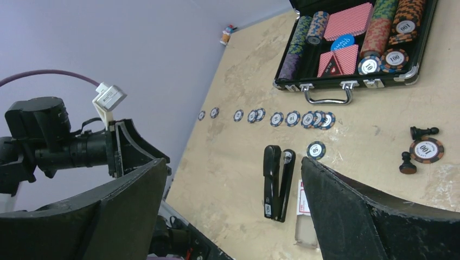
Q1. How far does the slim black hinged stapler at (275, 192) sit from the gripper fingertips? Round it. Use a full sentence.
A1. From the fingertips, the distance to the slim black hinged stapler at (275, 192) comes to 34 cm.

